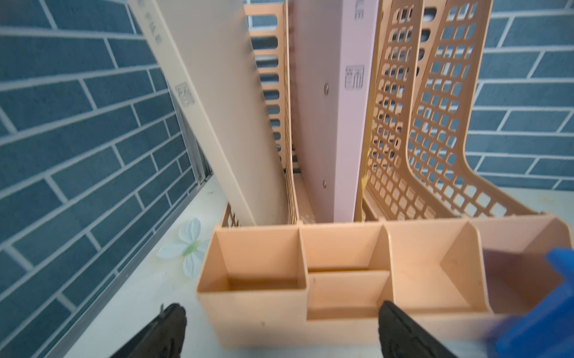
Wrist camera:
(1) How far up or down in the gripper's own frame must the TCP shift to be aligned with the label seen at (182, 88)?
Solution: 8.5 cm up
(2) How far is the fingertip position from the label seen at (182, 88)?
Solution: about 13.9 cm
